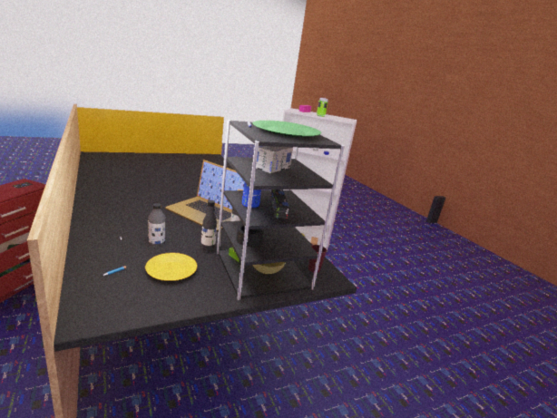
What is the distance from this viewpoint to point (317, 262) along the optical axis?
131.0cm

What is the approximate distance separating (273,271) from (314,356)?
0.770 meters

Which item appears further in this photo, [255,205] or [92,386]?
[92,386]

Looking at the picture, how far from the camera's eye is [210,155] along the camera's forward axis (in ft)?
9.494

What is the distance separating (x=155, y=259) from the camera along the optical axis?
1365 millimetres

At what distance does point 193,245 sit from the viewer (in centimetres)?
153.7

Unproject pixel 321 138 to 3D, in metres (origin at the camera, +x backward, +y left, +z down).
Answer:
(-1.209, -0.148, -0.245)

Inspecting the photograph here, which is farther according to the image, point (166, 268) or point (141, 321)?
point (166, 268)

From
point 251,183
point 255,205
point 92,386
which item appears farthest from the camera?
point 92,386

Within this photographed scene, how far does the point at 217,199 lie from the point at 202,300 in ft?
2.715

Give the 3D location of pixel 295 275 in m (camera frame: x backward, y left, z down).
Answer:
(-1.412, -0.067, 0.267)

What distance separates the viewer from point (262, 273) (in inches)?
54.74

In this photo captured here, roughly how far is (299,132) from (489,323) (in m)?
2.026

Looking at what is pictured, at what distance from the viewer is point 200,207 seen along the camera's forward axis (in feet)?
6.188

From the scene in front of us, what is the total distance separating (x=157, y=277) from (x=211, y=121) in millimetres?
1837

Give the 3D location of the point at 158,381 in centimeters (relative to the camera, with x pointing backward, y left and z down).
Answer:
(-159.0, 55.0, 78.6)

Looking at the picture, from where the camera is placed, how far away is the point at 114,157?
2.500 meters

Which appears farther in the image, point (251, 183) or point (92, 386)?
point (92, 386)

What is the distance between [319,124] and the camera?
272.1 centimetres

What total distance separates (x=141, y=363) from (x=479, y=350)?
1898 mm

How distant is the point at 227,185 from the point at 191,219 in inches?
11.29

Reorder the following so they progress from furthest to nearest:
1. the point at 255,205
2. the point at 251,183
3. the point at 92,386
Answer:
1. the point at 92,386
2. the point at 255,205
3. the point at 251,183

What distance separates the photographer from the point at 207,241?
4.814 feet
